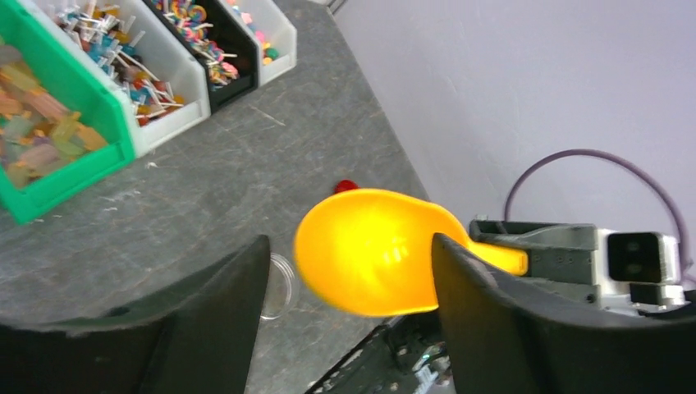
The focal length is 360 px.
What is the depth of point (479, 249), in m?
0.224
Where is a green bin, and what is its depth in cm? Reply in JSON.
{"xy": [68, 81], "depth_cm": 34.0}
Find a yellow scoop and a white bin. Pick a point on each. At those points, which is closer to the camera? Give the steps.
Yellow scoop: at (364, 237), depth ≈ 16.5 cm
White bin: at (172, 65), depth ≈ 43.6 cm
Depths: 16.5 < 43.6
Closer: yellow scoop
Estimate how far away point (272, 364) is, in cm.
42.4
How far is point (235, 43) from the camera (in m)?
0.530
